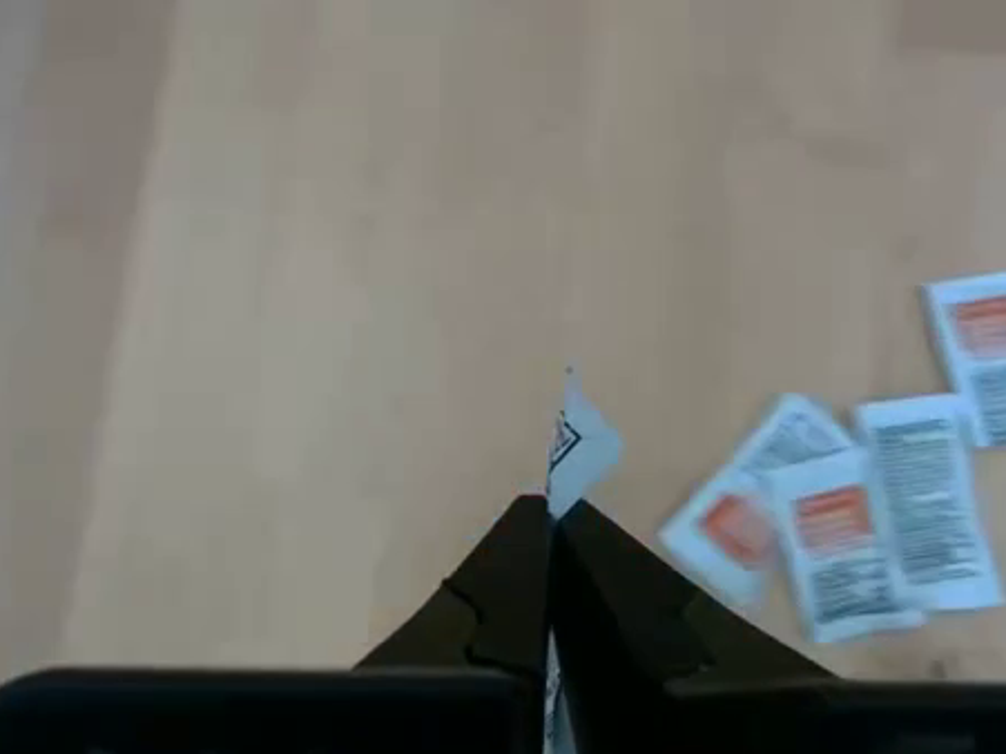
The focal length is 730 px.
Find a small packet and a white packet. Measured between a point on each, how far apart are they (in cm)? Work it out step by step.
Small packet: pixel (855, 601), depth ≈ 21.4 cm
White packet: pixel (982, 308), depth ≈ 22.4 cm
Gap across the image ≈ 9.9 cm
Depth gap = 22.4 - 21.4 = 1.0 cm
Total distance = sqrt(gap across the image^2 + depth gap^2) = sqrt(9.9^2 + 1.0^2) = 10.0 cm
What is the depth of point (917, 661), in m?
0.212
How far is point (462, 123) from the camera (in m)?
0.235
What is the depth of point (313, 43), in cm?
24.0
